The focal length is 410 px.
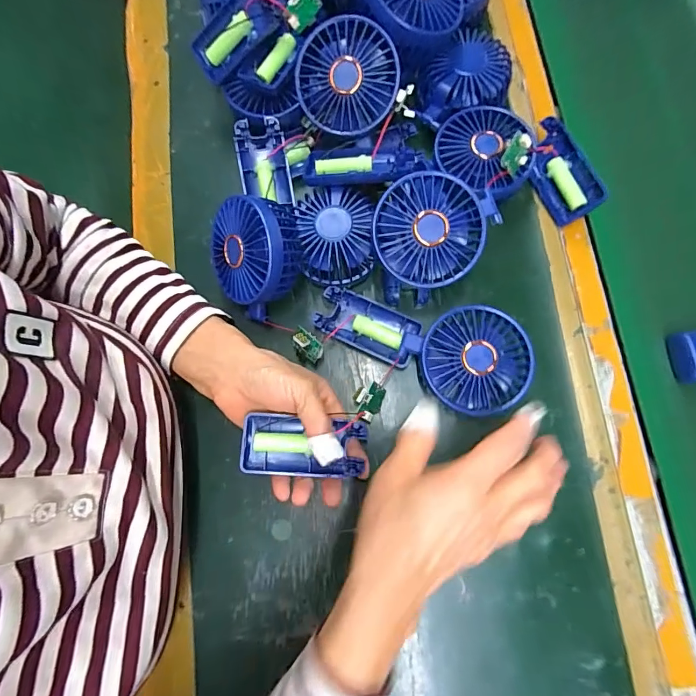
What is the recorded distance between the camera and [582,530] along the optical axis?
1.091 feet

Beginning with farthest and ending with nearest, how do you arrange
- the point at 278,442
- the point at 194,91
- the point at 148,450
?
the point at 194,91, the point at 278,442, the point at 148,450

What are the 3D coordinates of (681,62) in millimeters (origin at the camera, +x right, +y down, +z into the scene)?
(395, -338, 488)

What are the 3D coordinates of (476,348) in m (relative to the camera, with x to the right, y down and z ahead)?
(0.100, 0.001, 0.321)

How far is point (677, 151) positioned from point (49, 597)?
0.75 m

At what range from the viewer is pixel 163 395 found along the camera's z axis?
0.29 meters

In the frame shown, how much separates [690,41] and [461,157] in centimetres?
37.1

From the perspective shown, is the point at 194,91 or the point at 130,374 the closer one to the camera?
the point at 130,374

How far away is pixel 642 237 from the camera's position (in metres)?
0.56

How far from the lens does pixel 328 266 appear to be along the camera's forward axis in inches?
14.12

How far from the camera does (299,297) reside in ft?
1.25

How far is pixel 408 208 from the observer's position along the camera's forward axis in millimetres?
318

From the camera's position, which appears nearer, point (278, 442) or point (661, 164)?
point (278, 442)

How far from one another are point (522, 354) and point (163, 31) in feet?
1.68

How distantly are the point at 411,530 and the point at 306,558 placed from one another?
160 millimetres

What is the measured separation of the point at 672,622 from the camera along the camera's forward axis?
1.034ft

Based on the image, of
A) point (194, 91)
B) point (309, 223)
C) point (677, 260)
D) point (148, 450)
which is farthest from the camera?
point (677, 260)

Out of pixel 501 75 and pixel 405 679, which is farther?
pixel 501 75

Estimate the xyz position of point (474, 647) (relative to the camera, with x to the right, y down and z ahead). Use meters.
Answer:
(0.099, 0.235, 0.322)

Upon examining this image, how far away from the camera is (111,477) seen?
0.24 metres

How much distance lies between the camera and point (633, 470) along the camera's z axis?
33.8cm

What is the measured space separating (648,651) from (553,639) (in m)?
0.07

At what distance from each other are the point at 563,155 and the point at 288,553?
0.42 m
